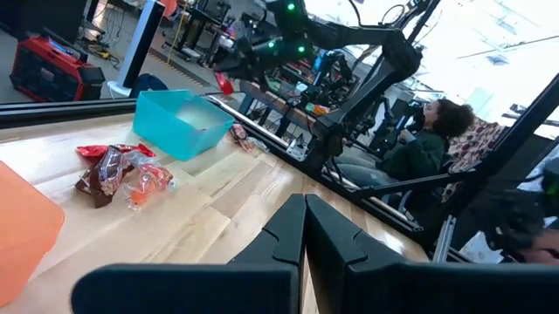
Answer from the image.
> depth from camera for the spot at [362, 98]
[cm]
71.5 cm
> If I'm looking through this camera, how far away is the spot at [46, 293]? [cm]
20.6 cm
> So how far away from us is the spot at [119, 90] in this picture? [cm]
278.8 cm
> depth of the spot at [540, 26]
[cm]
377.8 cm
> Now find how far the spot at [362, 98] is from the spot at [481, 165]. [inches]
12.9 in
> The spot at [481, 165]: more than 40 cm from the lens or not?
yes
